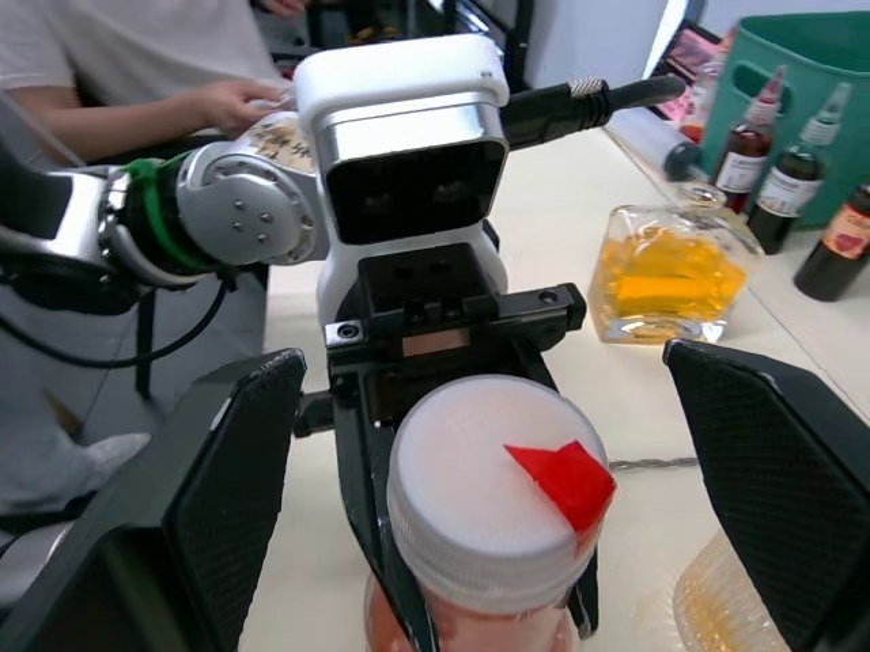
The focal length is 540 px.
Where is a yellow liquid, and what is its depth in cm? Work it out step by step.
Location: (657, 279)
Opposite edges: (592, 285), (741, 285)
Size in pixels = 741 − 592 = 149 px
Physical size ≈ 10.0 cm
Depth = focal length × physical size ÷ size in pixels = 540 × 10.0 ÷ 149 = 36.2 cm
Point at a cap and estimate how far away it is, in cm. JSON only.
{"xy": [481, 537], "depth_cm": 8.1}
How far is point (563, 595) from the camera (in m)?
0.10
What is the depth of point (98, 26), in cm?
81.8
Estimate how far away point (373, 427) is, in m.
0.14
